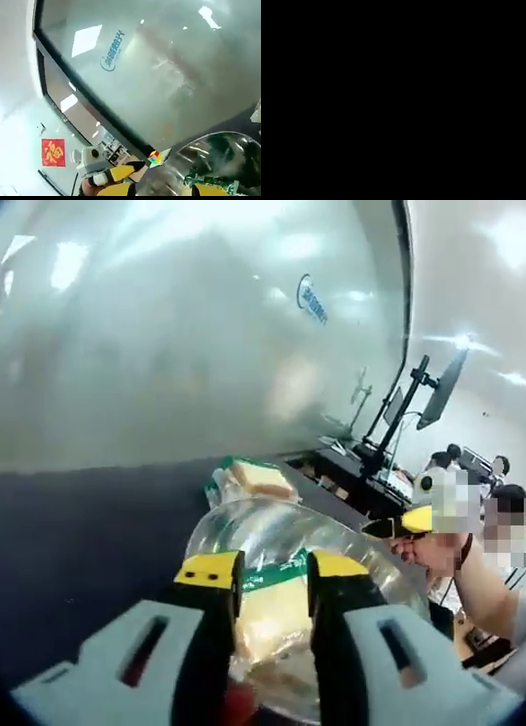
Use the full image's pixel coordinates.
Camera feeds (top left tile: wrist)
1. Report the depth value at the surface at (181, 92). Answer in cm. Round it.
52
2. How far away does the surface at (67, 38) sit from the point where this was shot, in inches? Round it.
32
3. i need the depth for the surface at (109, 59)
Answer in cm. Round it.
67
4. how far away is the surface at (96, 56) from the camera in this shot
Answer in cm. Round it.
72
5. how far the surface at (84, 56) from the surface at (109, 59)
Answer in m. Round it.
0.22
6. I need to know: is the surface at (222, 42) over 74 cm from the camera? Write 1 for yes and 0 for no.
0
